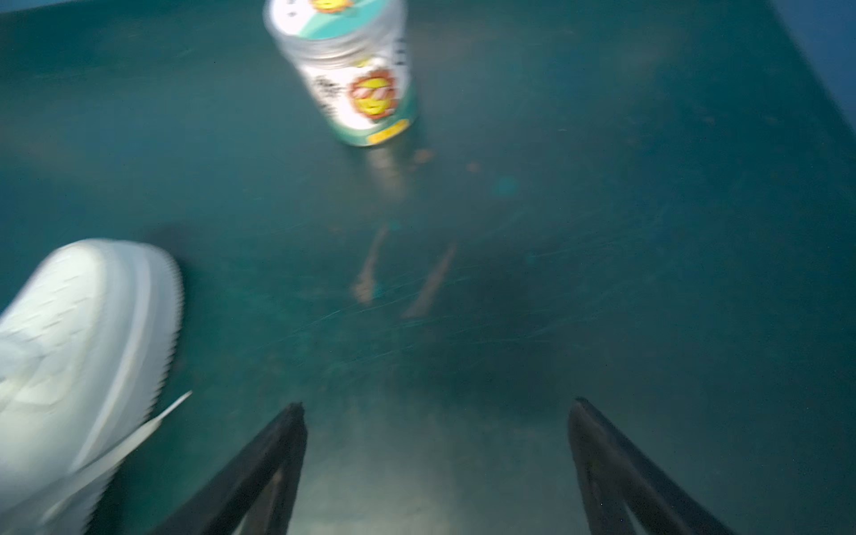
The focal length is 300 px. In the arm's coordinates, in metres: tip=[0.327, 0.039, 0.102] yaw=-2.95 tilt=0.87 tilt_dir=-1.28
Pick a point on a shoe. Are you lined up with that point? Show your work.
Shoe: at (90, 322)
Going straight down, the gripper lands at: (446, 399)
Error right in the image ≈ -0.195 m
Error up in the image ≈ 0.039 m
Image right, in the arm's axes = (cos(yaw), sin(yaw)) = (cos(-2.95), sin(-2.95)) = (-0.982, -0.190)
Image up, in the arm's axes = (-sin(yaw), cos(yaw)) = (0.190, -0.982)
Move = error right * image right + error up * image up = -0.195 * (-0.982, -0.190) + 0.039 * (0.190, -0.982) = (0.199, -0.001) m
Target = tip + move = (0.327, 0.039) + (0.199, -0.001) = (0.526, 0.038) m
Distance to move = sqrt(0.199^2 + (-0.001)^2) = 0.199 m
Lined up (within 0.02 m)? 0.199 >= 0.02, so no
